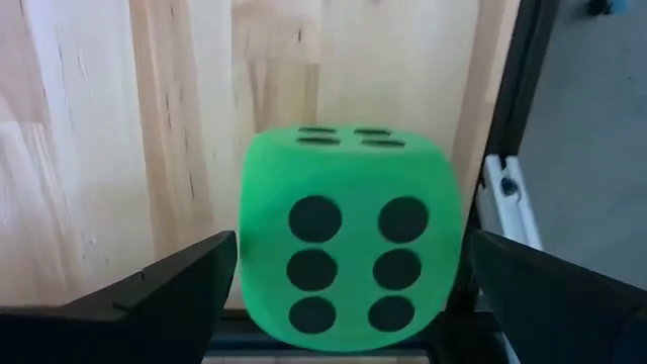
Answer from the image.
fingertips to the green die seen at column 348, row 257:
0.006 metres
